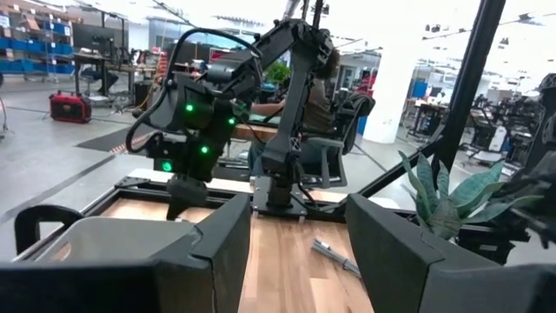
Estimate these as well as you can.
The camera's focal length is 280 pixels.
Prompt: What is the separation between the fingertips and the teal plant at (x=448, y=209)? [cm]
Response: 42.4 centimeters

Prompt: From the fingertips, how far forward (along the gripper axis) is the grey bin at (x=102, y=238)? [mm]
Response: 245 millimeters

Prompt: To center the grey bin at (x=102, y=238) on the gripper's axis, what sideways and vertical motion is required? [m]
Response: left by 0.269 meters / down by 0.193 meters

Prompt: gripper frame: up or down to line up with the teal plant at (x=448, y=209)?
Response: down

